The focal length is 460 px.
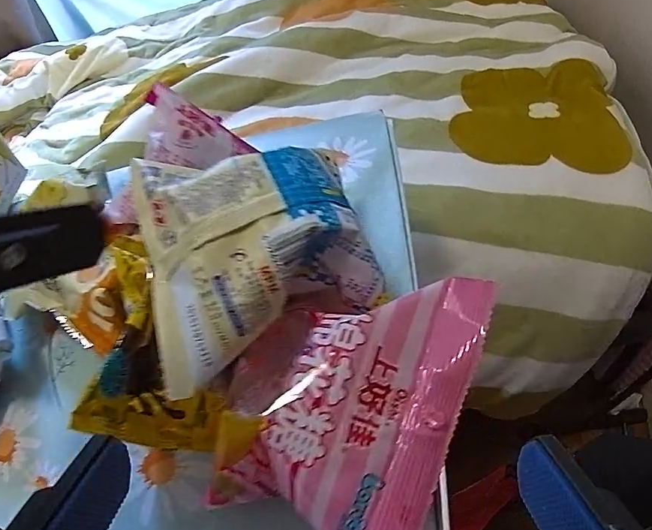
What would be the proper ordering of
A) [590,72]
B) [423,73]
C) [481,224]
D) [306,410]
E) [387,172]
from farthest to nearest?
1. [423,73]
2. [590,72]
3. [481,224]
4. [387,172]
5. [306,410]

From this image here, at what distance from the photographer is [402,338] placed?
0.566 feet

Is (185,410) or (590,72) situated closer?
(185,410)

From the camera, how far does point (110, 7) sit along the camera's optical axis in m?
1.393

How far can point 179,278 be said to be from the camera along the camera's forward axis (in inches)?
7.26

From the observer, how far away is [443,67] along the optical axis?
71.5 centimetres

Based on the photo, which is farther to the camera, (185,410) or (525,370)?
(525,370)

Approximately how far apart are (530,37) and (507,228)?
0.472 m

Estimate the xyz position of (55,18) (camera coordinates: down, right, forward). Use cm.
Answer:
(-97.2, -101.5, 135.6)

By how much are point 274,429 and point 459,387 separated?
0.235 ft

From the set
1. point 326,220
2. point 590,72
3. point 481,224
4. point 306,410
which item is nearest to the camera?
point 306,410

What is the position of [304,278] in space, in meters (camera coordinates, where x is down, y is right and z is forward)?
(0.006, -0.009, 0.206)

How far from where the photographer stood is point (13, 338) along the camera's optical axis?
0.989 ft

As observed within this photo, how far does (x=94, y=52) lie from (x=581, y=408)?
1.420 metres

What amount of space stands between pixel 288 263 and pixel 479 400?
0.536 meters

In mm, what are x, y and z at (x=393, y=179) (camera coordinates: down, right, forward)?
(-60, 46, 313)

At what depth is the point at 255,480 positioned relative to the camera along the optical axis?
186 millimetres

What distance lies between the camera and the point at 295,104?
742 mm

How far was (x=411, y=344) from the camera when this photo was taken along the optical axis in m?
0.173

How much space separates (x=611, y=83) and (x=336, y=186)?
0.673 m

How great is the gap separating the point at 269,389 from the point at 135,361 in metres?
0.075

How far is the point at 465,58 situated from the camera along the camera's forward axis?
721mm
